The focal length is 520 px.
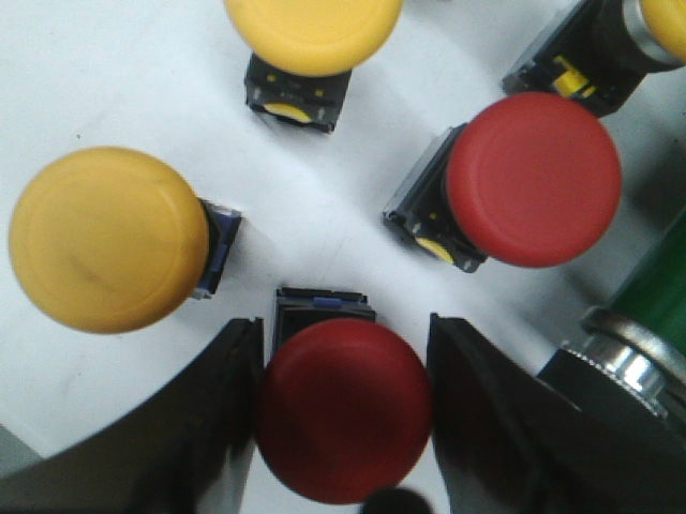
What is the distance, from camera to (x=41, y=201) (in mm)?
104

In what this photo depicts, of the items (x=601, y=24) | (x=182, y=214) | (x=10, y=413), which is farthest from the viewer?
(x=10, y=413)

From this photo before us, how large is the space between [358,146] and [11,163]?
11.5cm

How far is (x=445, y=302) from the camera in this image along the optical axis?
0.189m

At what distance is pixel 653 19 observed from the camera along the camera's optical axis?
120 millimetres

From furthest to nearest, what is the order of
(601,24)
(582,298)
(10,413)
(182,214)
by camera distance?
(582,298), (10,413), (601,24), (182,214)

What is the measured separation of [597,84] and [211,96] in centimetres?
12.3

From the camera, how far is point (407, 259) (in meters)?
0.188

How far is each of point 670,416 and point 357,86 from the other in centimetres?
13.4

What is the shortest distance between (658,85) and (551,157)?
0.119m

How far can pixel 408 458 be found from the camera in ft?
0.354

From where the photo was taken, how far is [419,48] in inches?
7.42

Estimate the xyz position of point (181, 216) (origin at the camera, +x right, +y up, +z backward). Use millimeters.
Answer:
(-33, 3, -106)

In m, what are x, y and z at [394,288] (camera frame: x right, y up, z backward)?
(0.018, -0.020, -0.187)

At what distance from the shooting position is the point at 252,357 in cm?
11.2

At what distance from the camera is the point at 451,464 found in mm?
105

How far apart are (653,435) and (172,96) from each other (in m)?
0.168

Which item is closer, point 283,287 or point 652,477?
point 652,477

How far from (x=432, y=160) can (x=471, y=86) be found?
0.046m

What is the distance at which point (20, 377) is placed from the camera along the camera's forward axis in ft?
0.568

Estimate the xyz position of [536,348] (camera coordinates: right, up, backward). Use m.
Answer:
(0.070, -0.042, -0.193)

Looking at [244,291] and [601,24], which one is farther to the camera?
[244,291]

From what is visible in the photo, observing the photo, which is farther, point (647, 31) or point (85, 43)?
point (85, 43)
